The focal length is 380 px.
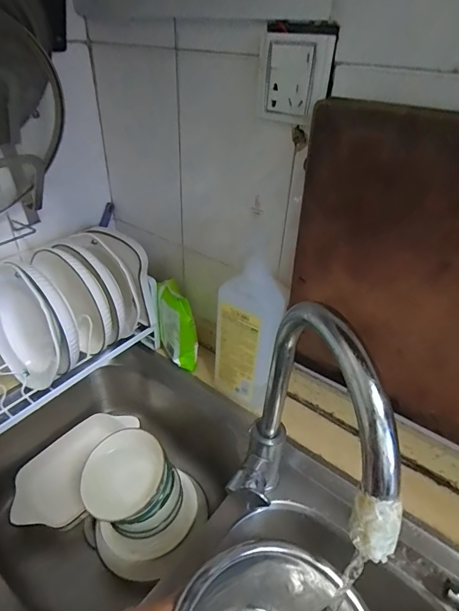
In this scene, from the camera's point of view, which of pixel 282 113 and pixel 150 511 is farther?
pixel 150 511

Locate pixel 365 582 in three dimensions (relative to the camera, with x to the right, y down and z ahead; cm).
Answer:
(18.4, 37.5, 51.7)

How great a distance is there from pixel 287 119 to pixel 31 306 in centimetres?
51.6

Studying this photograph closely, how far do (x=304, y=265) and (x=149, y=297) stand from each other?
0.30m

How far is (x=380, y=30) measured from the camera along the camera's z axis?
365 mm

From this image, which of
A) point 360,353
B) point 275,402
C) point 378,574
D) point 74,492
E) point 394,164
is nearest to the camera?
point 360,353

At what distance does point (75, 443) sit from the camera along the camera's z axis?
2.438ft

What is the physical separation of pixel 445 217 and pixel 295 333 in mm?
170

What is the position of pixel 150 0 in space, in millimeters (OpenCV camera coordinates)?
(-133, -514, 644)

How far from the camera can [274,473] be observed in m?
0.54

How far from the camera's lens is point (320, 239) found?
17.28 inches

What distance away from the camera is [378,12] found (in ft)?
1.17

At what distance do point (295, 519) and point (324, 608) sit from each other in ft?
0.51

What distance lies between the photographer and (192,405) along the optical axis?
2.578ft

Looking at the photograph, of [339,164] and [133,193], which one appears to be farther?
[133,193]

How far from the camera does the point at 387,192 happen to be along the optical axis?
361 mm

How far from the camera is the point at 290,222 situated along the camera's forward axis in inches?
20.77

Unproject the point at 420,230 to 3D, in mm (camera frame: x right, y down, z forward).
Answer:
(181, -71, 363)

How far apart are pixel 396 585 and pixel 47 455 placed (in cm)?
58.7

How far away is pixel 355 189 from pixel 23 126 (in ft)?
1.55

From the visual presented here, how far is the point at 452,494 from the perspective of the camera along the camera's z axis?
53.7 centimetres

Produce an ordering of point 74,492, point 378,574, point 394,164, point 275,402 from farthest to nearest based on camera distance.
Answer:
1. point 74,492
2. point 378,574
3. point 275,402
4. point 394,164

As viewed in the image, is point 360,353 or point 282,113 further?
point 282,113
